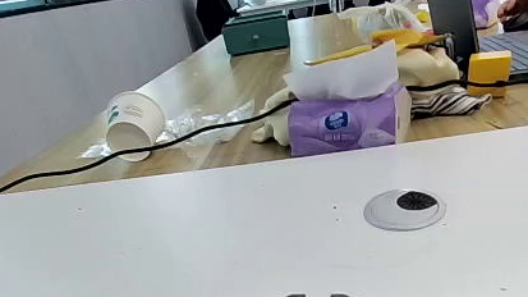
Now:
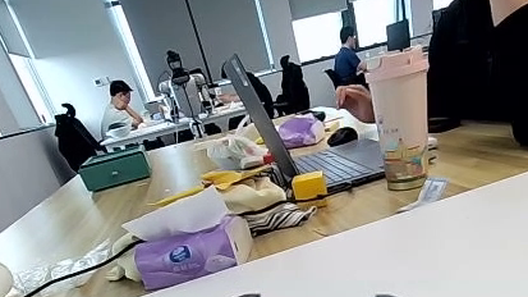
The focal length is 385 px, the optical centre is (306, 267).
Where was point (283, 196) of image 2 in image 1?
[456, 74]
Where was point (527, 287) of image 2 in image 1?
out of view
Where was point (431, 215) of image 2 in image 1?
out of view
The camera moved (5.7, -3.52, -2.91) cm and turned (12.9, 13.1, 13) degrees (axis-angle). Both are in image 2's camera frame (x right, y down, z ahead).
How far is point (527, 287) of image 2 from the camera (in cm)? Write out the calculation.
Match in image 1: out of view, so can't triangulate
Depth by eye ≈ 27.6 cm
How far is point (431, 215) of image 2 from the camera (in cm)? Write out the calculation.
Match in image 1: out of view, so can't triangulate
Depth by eye ≈ 40.3 cm
